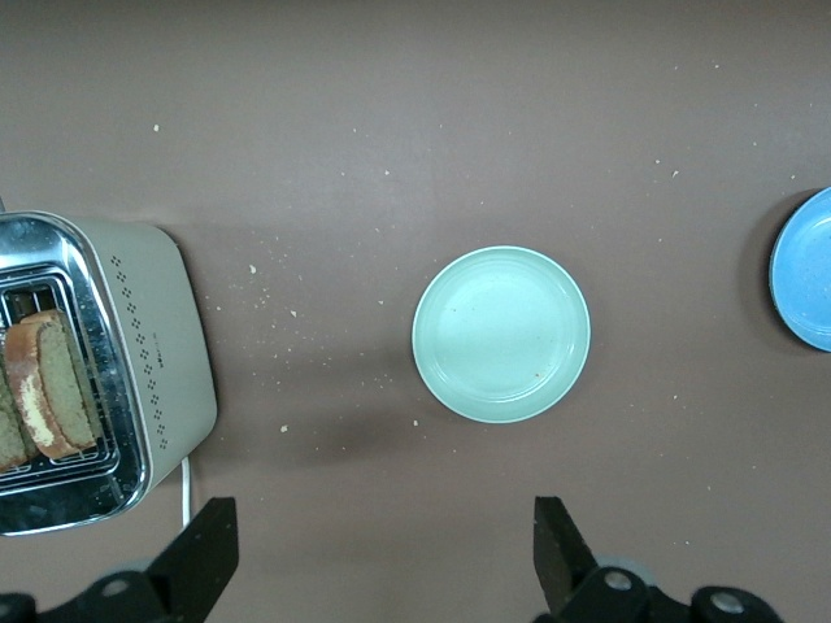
Operator: To center the toaster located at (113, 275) on the gripper's axis, what sideways and vertical motion is required (metres)?
Robot: left 0.232; up 0.074
Operator: Is the gap between the fingertips and the slice located at (47, 392) smaller than 0.18 m? Yes or no?
Robot: no
Operator: How far in the gripper's pointing direction does the toaster lie beyond the fingertips (metres)? Leave out the unit.
Robot: 0.237
